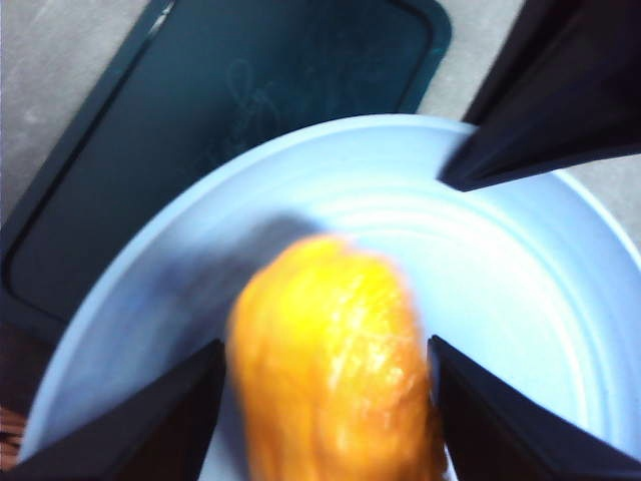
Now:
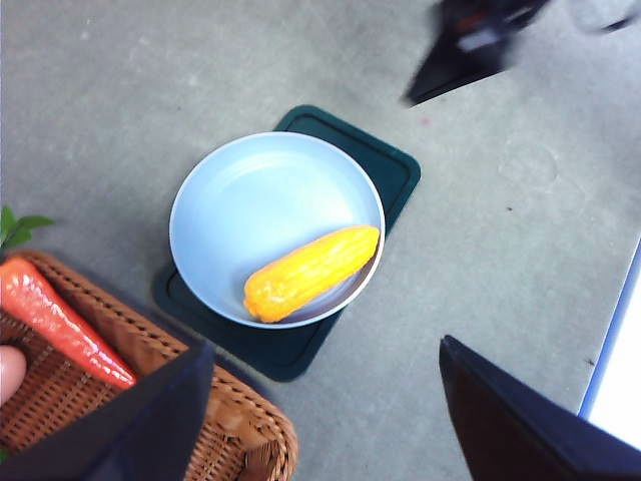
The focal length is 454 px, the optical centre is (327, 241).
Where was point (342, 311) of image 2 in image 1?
hidden
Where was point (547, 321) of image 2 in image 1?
out of view
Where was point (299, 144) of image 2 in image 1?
out of view
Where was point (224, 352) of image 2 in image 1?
hidden
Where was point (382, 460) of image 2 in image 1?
out of view
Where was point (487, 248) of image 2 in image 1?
hidden
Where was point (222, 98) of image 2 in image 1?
out of view
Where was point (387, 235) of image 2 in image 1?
hidden
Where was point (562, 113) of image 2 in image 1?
out of view
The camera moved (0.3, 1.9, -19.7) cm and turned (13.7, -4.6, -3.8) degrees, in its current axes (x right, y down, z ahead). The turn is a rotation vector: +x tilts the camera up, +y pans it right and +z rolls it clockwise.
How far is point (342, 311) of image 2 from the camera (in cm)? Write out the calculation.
In image 1: hidden, so can't triangulate
Depth by eye ≈ 43.3 cm
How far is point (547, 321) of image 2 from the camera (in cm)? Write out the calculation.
In image 1: out of view, so can't triangulate
Depth by eye ≈ 43.6 cm
